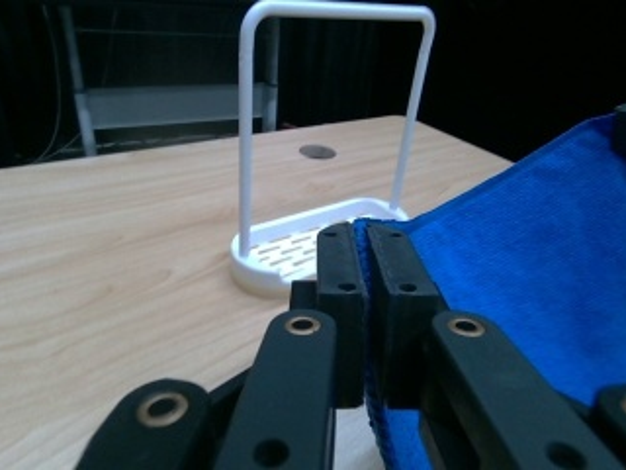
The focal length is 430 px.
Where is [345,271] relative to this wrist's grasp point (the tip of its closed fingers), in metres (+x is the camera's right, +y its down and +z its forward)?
(-0.004, 0.005, -0.024)

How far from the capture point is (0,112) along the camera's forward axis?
1.283 meters

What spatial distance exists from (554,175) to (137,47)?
1922 mm

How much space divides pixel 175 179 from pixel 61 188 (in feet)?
0.354

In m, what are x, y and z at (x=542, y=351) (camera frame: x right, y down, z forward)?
(0.099, 0.050, 0.181)

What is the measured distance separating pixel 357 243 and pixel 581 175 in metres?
0.176

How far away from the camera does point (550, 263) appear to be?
7.82 inches

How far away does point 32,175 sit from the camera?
43.4 cm

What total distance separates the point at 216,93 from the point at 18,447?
1680 mm

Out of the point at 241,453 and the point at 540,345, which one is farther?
the point at 540,345

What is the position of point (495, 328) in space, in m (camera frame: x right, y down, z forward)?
(0.030, 0.015, 0.070)

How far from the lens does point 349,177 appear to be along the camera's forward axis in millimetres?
512

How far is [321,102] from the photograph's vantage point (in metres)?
2.530

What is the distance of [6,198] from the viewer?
1.286 ft

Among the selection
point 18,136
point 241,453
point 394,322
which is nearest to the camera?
point 241,453

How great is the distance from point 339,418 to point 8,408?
177 mm

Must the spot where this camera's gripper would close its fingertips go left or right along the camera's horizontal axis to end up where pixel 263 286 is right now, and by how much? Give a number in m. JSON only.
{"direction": "left", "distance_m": 0.047}

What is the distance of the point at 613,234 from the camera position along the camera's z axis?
215mm

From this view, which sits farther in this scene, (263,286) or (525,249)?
(263,286)

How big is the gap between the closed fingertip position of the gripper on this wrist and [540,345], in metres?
0.122

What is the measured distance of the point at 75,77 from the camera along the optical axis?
4.603 ft

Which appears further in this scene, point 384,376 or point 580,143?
point 580,143

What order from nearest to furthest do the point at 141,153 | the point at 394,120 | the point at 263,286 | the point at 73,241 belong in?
the point at 263,286 < the point at 73,241 < the point at 141,153 < the point at 394,120

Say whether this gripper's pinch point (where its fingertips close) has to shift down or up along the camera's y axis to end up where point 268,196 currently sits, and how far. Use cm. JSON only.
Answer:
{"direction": "up", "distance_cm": 4.2}

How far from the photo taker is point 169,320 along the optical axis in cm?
28.8

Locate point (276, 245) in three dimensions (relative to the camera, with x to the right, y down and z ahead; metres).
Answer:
(-0.030, 0.009, 0.354)

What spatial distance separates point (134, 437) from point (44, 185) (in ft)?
1.480
